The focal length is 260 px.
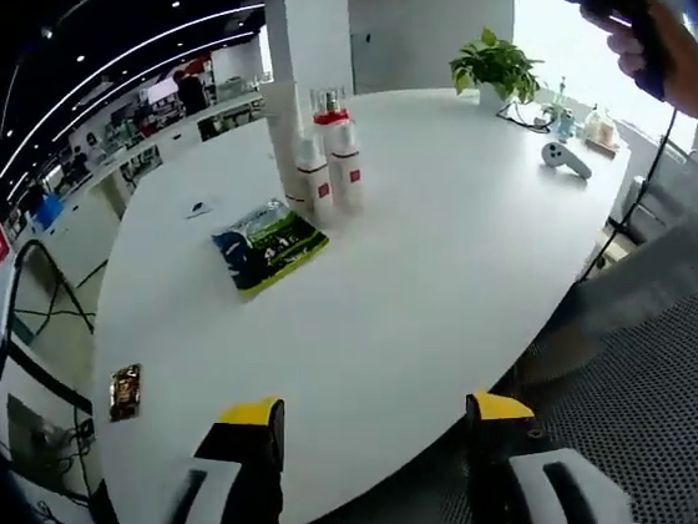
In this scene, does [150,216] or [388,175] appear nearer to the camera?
[388,175]

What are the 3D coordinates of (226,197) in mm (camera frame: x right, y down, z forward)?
(-227, -120, 439)

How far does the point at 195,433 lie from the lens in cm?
16.2

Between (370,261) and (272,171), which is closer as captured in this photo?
(370,261)

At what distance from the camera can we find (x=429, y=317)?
0.22 metres

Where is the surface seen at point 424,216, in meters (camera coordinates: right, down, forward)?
(0.095, -0.059, 0.324)

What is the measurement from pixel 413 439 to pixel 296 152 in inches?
11.42

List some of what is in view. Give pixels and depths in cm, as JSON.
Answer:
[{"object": "white table", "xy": [435, 276], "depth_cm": 25.2}, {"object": "flat green packet", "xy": [268, 243], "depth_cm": 31.5}]

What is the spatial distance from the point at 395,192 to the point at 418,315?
21.0 cm

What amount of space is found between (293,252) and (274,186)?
19.4cm

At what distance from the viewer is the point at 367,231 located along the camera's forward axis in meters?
0.31

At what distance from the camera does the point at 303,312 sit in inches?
9.47

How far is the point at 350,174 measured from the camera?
0.31 meters

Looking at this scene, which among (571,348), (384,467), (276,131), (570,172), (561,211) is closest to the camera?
(384,467)

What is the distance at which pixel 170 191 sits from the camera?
21.40 inches

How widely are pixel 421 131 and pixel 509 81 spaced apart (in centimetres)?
53.7

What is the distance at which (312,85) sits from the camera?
227.6cm

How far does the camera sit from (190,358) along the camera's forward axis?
0.21 m
